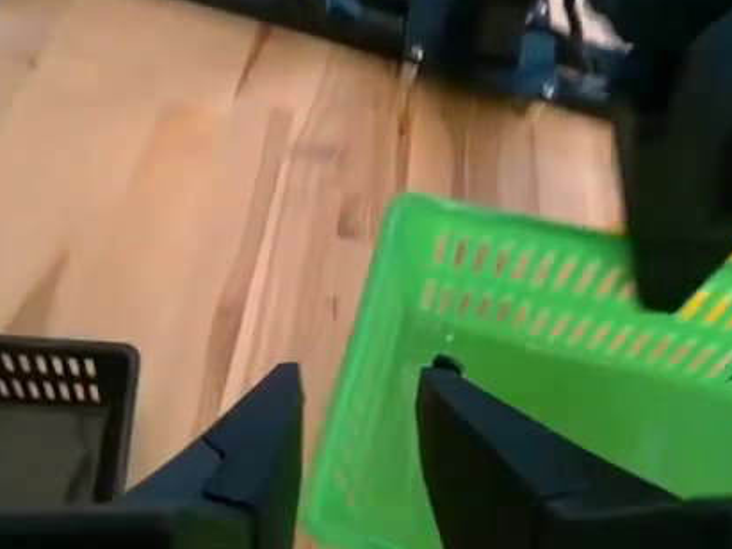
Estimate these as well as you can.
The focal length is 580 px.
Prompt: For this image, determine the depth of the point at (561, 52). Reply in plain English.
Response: From where the picture was taken, the point at (561, 52) is about 0.492 metres away.

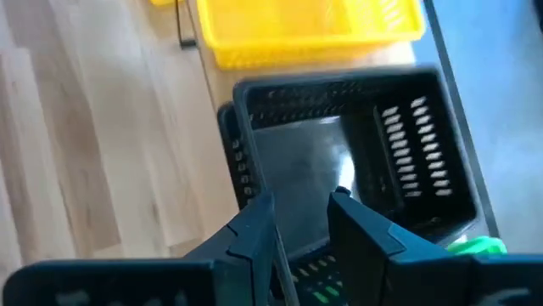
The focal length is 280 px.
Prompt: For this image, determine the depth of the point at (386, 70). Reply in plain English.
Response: From where the picture was taken, the point at (386, 70) is about 0.184 metres away.

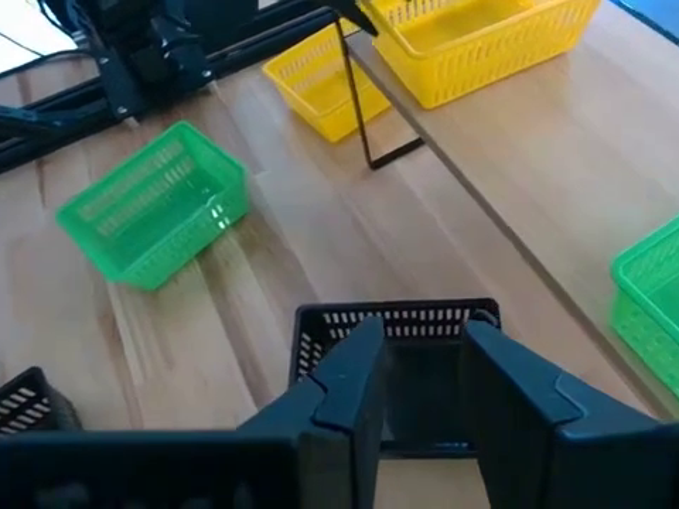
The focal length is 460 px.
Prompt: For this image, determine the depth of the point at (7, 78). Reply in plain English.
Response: From where the picture was taken, the point at (7, 78) is about 0.668 metres away.

